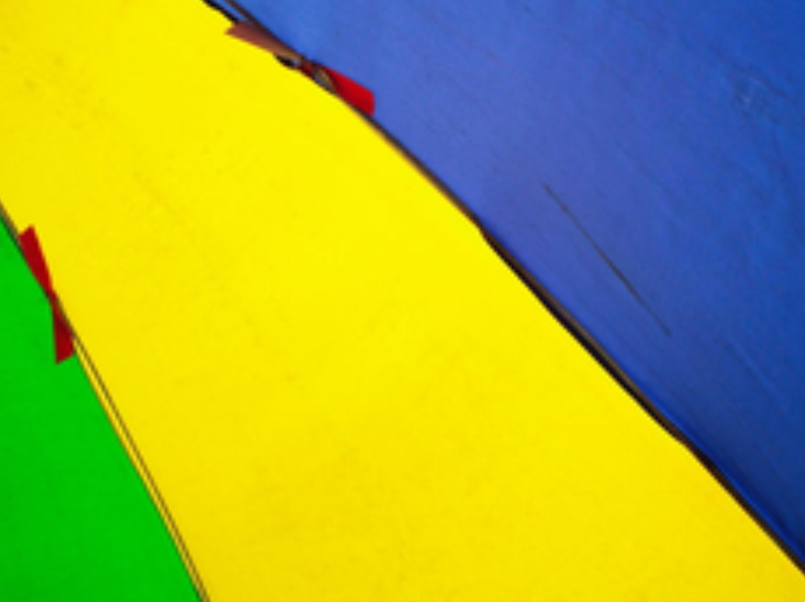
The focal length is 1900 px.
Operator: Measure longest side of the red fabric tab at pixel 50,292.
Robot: Roughly 0.09 m.
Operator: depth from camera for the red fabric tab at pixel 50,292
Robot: Roughly 1.26 m.
